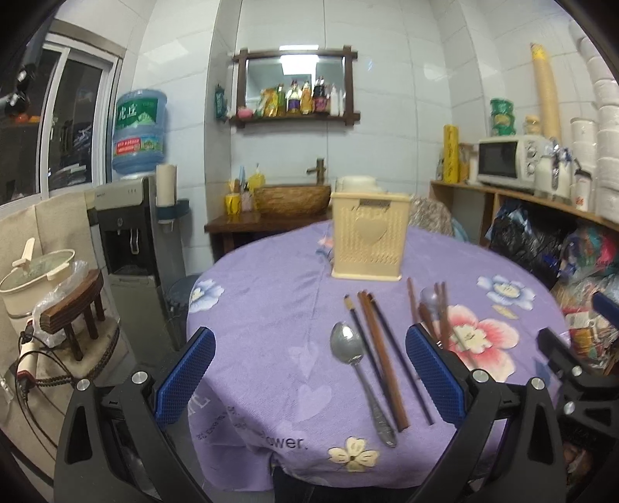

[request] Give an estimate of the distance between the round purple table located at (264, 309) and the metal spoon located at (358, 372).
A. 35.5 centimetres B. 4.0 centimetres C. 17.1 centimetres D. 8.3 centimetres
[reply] C
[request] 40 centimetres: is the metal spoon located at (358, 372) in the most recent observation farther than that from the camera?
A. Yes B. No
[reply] B
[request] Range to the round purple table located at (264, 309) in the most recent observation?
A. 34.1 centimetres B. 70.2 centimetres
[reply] A
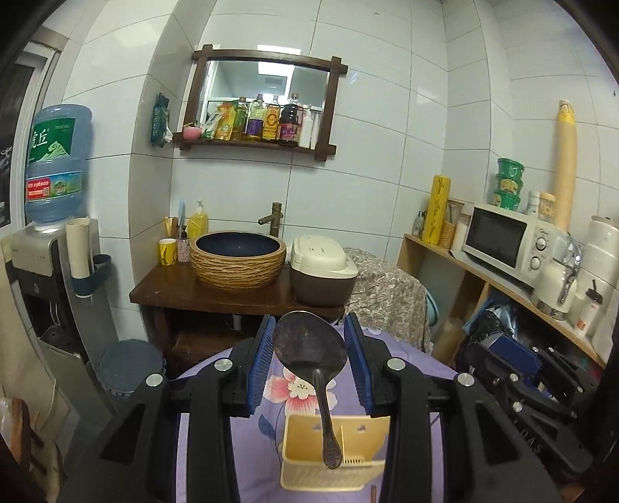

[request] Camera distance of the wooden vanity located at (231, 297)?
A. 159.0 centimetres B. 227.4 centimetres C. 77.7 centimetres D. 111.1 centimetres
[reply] C
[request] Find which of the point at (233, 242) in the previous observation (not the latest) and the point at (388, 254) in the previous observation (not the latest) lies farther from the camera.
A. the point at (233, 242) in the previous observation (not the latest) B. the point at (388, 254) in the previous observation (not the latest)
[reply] A
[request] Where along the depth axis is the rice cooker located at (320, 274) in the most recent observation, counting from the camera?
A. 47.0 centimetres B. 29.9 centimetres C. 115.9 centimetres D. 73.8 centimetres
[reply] D
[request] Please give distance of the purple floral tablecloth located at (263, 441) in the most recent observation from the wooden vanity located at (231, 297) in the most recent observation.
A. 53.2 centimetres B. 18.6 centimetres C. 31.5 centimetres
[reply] A
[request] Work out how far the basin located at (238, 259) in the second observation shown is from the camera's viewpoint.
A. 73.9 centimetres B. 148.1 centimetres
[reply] A
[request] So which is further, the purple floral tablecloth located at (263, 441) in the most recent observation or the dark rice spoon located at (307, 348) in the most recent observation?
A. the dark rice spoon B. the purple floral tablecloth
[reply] B
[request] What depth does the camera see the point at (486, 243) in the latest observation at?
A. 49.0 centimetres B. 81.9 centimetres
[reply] B
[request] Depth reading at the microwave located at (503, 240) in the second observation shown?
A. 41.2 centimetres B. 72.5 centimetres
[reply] B
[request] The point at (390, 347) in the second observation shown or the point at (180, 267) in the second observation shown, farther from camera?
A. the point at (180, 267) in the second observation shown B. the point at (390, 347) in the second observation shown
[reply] A
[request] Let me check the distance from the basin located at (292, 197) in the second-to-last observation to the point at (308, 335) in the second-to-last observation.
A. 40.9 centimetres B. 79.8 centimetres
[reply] B
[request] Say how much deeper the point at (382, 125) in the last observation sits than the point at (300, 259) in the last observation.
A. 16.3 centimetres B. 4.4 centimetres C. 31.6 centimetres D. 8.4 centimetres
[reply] C
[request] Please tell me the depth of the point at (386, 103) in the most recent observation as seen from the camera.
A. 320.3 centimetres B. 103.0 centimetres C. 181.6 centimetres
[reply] B
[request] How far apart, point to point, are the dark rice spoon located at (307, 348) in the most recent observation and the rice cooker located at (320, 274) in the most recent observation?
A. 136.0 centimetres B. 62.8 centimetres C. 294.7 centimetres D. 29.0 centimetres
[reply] B
